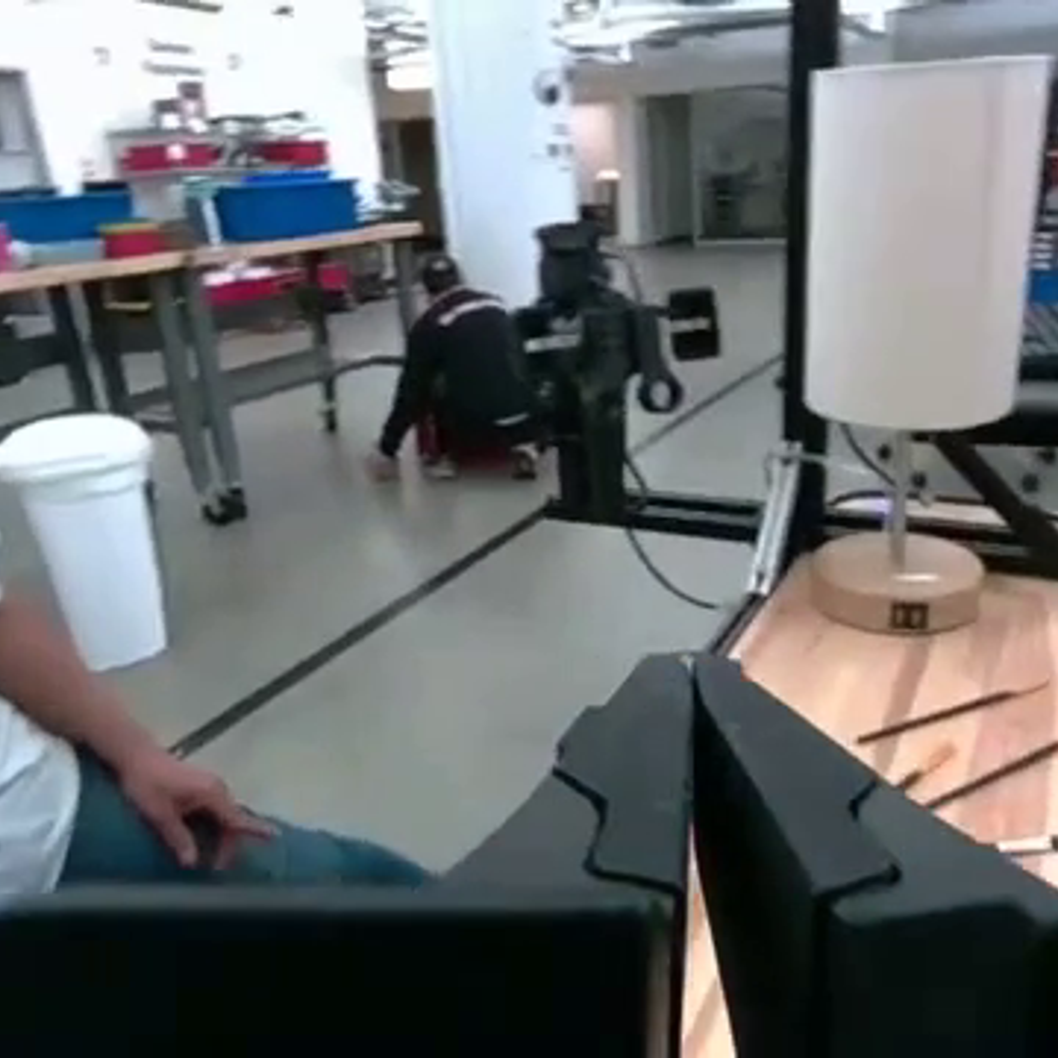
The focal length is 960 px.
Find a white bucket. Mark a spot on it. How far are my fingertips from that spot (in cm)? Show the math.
Where the fingertips would meet: at (693, 695), depth ≈ 10.9 cm
White bucket: at (74, 456), depth ≈ 246.7 cm
Ahead = object depth − fingertip depth = 246.7 − 10.9 = 235.8 cm
Right of the fingertips ≈ -137.9 cm
Down from the fingertips ≈ -21.8 cm
Straight-line distance = √(ahead² + right² + down²) = √(235.8² + (-137.9)² + (-21.8)²) = 274.0 cm
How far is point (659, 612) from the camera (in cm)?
276.0
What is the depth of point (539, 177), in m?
4.800
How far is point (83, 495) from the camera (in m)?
2.480
